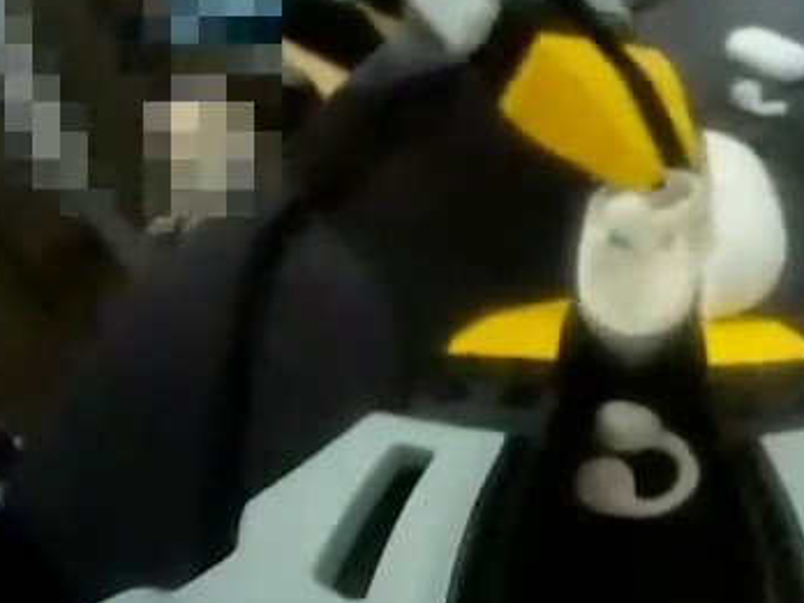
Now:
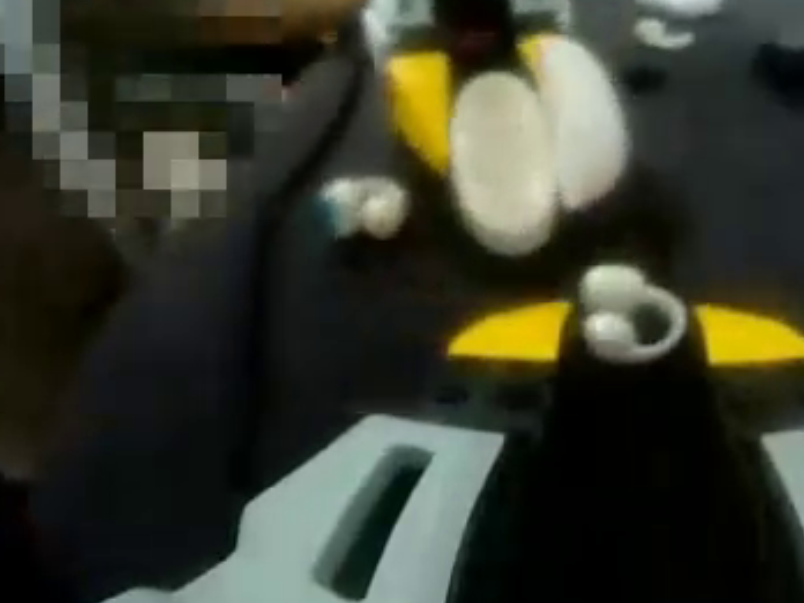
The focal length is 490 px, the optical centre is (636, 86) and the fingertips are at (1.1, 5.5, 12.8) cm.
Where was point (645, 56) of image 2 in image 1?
[738, 120]
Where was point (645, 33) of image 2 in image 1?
[741, 96]
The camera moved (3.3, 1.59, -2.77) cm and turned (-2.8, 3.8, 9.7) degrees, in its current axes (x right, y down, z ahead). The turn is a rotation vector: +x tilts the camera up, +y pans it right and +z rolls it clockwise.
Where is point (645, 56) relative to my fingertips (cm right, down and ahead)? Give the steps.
In image 1: (738, 120)
Lens distortion: small
Corrected for the turn = (738, 120) rotated by (2.8, -3.8, -9.7) degrees = (707, 81)
Parallax in x = 707 - 645 = 62 px
Pixels from centre = 707 - 636 = 71 px
Depth = (focal length × move right - pixels from centre × move ahead) / parallax = (490 × 3.3 - 71 × (-2.77)) / 62 = (1617 - (-196.67)) / 62 = 1813.67 / 62 = 29.3 cm
Right of the camera = (x - centre x) × depth / focal length = (645 - 636) × 29.3 / 490 = 0.5 cm
Down from the camera = (y - centre y) × depth / focal length = (56 - 86) × 29.3 / 490 = -1.8 cm
Offset = (right, down, depth) - fingertips = (0.5, -1.8, 29.3) - (1.1, 5.5, 12.8) = (-0.6, -7.3, 16.5) cm
Between the fingers? no
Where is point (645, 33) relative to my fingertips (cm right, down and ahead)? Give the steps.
In image 1: (741, 96)
Lens distortion: small
Corrected for the turn = (741, 96) rotated by (2.8, -3.8, -9.7) degrees = (706, 57)
Parallax in x = 706 - 645 = 61 px
Pixels from centre = 706 - 636 = 70 px
Depth = (focal length × move right - pixels from centre × move ahead) / parallax = (490 × 3.3 - 70 × (-2.77)) / 61 = (1617 - (-193.9)) / 61 = 1810.9 / 61 = 29.7 cm
Right of the camera = (x - centre x) × depth / focal length = (645 - 636) × 29.7 / 490 = 0.5 cm
Down from the camera = (y - centre y) × depth / focal length = (33 - 86) × 29.7 / 490 = -3.2 cm
Offset = (right, down, depth) - fingertips = (0.5, -3.2, 29.7) - (1.1, 5.5, 12.8) = (-0.6, -8.7, 16.9) cm
Between the fingers? no
